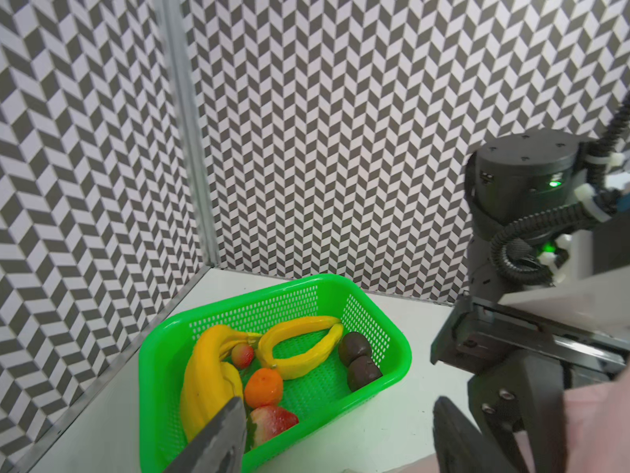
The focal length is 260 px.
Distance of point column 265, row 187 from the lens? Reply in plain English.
The camera sees point column 265, row 187 at a depth of 26.6 inches.

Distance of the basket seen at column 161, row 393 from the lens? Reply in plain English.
The camera sees the basket seen at column 161, row 393 at a depth of 14.0 inches.

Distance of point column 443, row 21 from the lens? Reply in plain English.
The camera sees point column 443, row 21 at a depth of 19.0 inches.

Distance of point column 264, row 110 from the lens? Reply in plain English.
The camera sees point column 264, row 110 at a depth of 23.6 inches.

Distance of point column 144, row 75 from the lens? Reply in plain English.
The camera sees point column 144, row 75 at a depth of 20.6 inches.

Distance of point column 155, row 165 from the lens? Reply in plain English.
The camera sees point column 155, row 165 at a depth of 22.2 inches.

